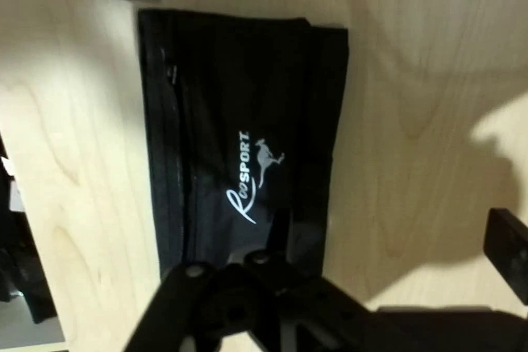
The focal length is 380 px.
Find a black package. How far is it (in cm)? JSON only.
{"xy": [243, 74], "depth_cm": 19.2}
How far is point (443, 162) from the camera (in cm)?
26.2
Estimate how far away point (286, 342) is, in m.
0.10
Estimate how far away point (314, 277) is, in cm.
10.0
